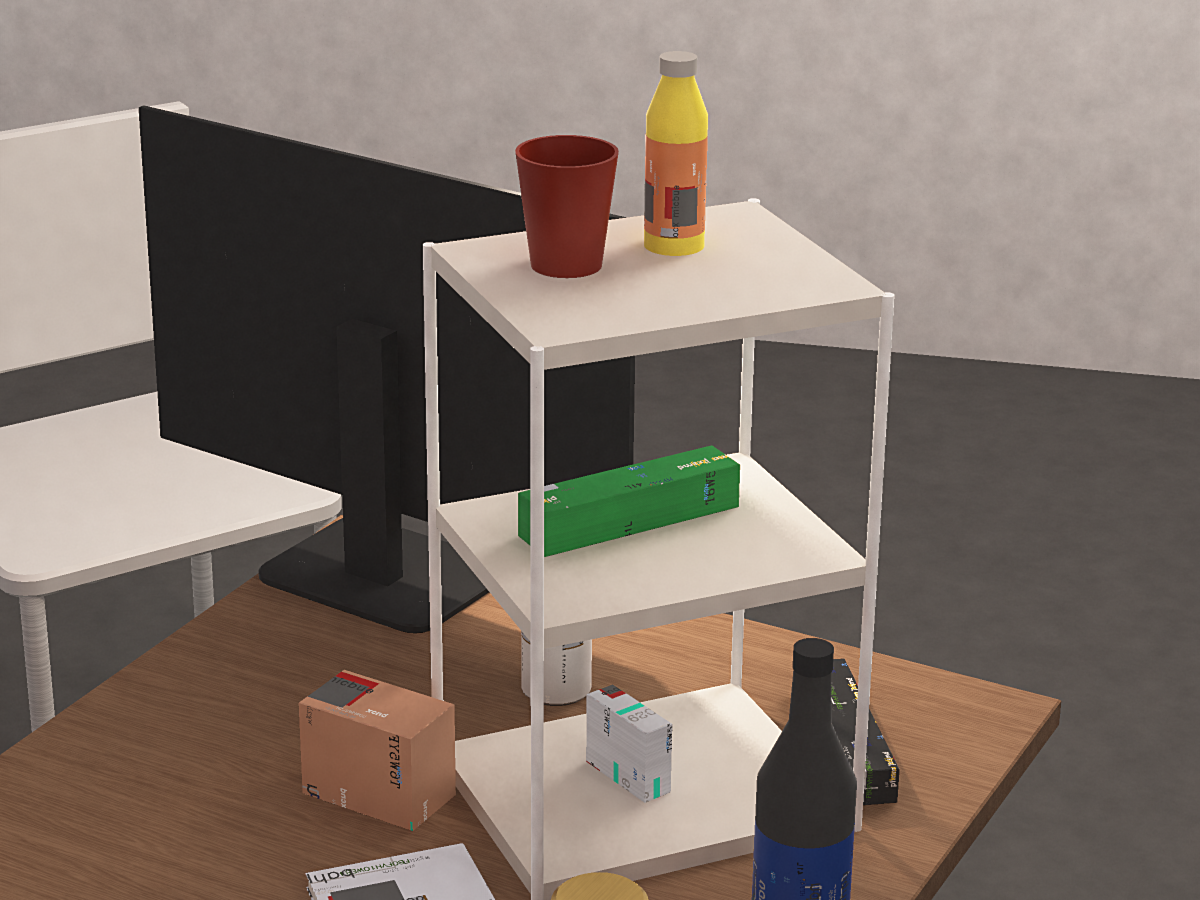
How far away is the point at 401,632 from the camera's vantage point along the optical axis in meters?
2.568

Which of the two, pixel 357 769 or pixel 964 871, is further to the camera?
pixel 964 871

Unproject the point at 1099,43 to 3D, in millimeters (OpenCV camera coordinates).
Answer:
(860, -700, 4494)

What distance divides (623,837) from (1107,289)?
268.9cm

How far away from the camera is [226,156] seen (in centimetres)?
258.7

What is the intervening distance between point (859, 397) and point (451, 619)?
2.128m

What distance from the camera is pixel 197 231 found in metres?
2.646

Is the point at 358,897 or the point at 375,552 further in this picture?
the point at 375,552

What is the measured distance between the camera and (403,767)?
7.299ft

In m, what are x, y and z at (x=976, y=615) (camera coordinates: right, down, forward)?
(0.560, 0.246, 3.887)

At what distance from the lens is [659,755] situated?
2.249 meters

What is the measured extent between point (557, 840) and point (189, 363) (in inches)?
30.37

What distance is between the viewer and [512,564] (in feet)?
7.039

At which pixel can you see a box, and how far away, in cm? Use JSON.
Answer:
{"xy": [629, 743], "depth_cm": 225.4}

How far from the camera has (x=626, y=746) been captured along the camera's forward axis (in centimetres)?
225.9

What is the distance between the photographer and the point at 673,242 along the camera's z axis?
212.0 cm

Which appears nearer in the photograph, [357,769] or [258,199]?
[357,769]

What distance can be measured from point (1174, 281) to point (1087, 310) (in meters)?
0.162
